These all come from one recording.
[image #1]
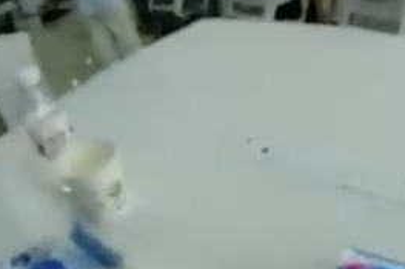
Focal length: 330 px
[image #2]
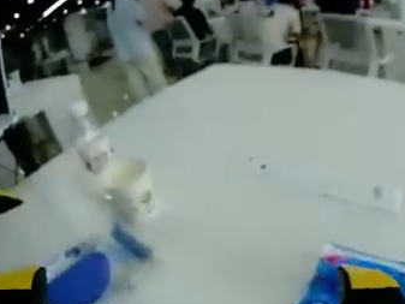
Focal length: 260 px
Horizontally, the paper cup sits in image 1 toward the left.
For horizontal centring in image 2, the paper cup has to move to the right.
